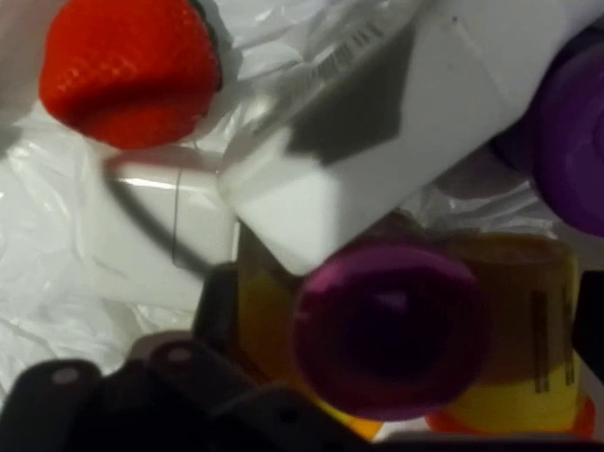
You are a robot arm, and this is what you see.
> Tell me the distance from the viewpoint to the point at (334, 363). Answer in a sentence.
The range from the camera to the point at (334, 363) is 171 millimeters.
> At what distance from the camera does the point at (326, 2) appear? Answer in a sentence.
Looking through the camera, the point at (326, 2) is about 173 millimeters away.
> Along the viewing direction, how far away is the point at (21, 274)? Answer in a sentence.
The camera is separated from the point at (21, 274) by 215 millimeters.
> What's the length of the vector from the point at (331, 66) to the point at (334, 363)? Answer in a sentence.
The segment joining the point at (331, 66) and the point at (334, 363) has a length of 77 millimeters.
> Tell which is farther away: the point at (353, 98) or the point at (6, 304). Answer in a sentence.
As for the point at (353, 98) and the point at (6, 304), the farther away is the point at (6, 304).
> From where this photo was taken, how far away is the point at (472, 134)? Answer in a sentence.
The point at (472, 134) appears at a camera distance of 142 millimeters.
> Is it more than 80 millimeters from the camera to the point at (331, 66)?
yes
